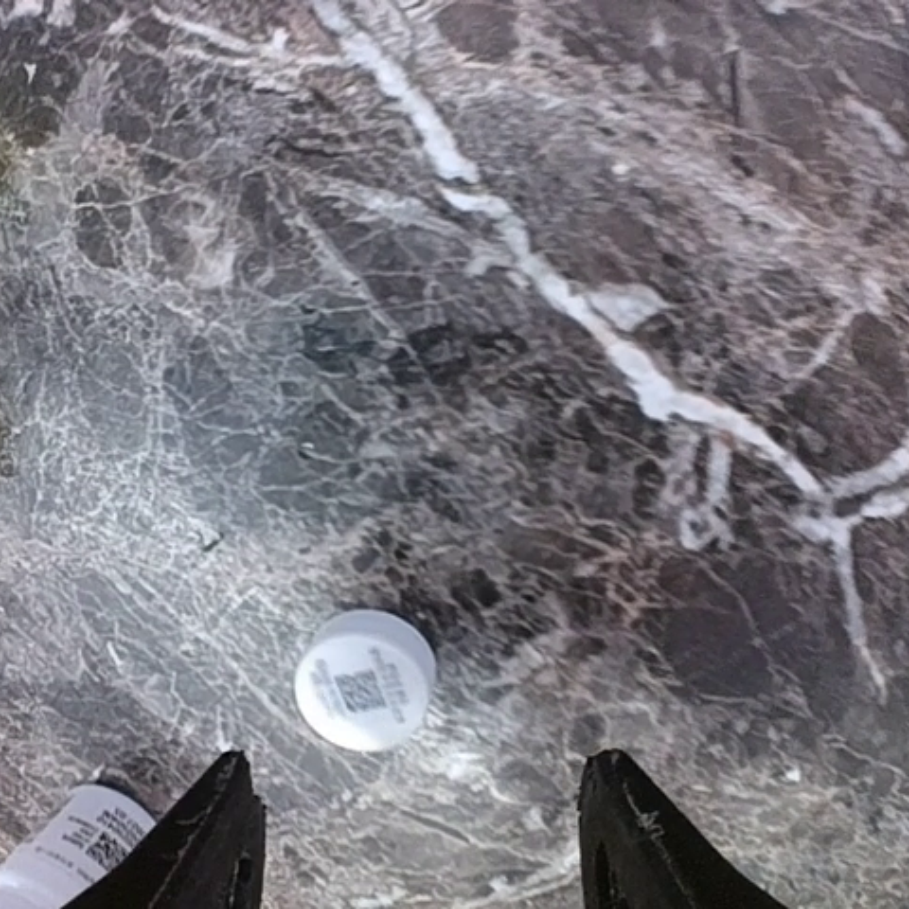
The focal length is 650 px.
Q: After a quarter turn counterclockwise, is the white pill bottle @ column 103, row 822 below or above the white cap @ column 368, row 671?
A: below
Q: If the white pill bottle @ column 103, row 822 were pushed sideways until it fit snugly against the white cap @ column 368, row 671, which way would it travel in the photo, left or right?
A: right
